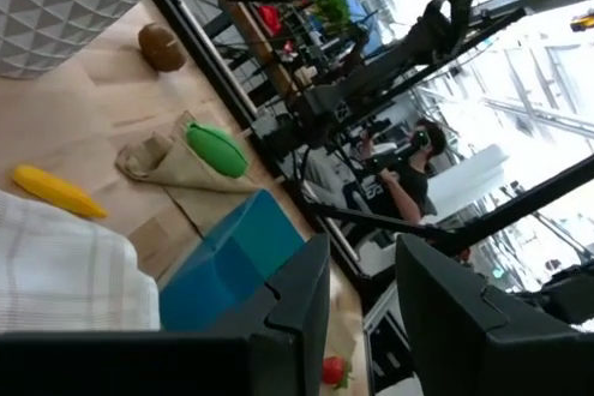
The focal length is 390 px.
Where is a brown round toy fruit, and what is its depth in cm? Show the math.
Position in the image: (159, 43)
Edge pixels: (144, 56), (177, 40)
Span in pixels = sqrt((177 - 144)^2 + (56 - 40)^2) = 37 px
Real span: about 4.6 cm
Distance from the camera = focal length * real span / span in pixels = 390 * 4.6 / 37 = 48.5 cm
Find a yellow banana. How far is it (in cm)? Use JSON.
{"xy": [41, 184], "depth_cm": 25.0}
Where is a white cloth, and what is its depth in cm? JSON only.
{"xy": [45, 275], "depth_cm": 20.4}
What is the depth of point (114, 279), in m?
0.23
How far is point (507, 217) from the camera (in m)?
0.74
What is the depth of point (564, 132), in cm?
380.5
